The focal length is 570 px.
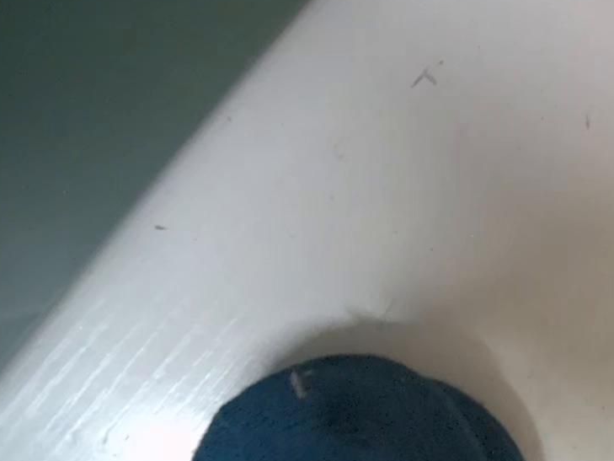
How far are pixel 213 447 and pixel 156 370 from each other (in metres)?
0.026

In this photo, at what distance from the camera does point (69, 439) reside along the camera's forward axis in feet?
0.539

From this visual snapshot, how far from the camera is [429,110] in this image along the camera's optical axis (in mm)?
136

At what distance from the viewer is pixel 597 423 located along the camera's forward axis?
4.96 inches

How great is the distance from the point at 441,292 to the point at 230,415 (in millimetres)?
53

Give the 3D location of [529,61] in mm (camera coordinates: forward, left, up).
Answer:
(128, -53, 39)

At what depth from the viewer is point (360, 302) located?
0.143 metres

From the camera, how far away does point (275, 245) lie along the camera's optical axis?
0.486 ft

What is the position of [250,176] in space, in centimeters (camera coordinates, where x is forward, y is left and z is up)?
(14.9, 1.2, 1.2)

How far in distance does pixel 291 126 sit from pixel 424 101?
0.033 m

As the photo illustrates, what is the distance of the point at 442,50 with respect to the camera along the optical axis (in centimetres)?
13.5

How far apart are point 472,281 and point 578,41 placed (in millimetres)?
61

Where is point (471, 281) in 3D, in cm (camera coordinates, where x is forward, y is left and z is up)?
(13.4, -3.9, -1.2)

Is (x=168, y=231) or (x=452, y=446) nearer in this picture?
(x=452, y=446)

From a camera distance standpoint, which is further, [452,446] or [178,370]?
[178,370]

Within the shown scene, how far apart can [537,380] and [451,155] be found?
0.056m

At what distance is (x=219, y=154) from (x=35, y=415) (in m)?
0.072

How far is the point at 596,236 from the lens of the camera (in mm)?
125

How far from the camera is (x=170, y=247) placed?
0.155m

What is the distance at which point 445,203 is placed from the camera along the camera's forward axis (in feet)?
0.445
